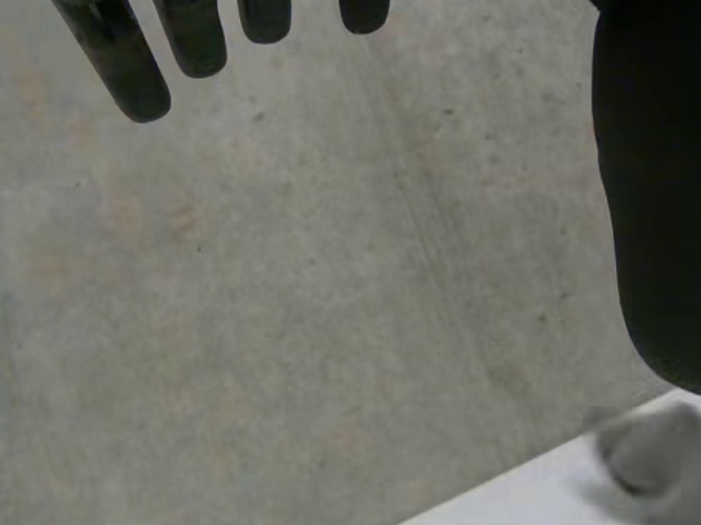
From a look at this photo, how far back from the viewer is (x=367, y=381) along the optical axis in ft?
2.27

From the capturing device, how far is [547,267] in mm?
726

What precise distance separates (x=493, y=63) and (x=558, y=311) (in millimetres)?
311

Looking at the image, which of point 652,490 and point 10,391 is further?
point 10,391

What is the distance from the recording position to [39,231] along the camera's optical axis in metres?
0.65

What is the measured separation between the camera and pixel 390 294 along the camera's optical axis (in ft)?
2.29

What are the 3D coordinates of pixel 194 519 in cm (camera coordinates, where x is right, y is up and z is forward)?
(-16.9, -28.1, 66.6)

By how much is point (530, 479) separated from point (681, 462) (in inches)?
6.40

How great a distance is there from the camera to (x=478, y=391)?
71.2 centimetres

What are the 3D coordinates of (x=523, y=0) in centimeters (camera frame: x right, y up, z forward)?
(21.1, 31.9, 72.3)

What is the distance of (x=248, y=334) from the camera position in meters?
0.68

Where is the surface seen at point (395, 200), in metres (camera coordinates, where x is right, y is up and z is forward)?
(0.052, 0.071, 0.699)

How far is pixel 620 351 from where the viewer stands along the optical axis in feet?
2.43

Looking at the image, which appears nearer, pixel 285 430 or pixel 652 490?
pixel 652 490

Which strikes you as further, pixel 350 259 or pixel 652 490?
pixel 350 259

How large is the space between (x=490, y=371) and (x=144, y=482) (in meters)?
0.41

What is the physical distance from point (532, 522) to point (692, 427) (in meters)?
0.21

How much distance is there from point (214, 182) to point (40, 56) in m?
0.22

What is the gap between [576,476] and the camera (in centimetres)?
63.3

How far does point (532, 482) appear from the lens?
2.169ft

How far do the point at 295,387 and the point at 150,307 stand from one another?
0.588ft
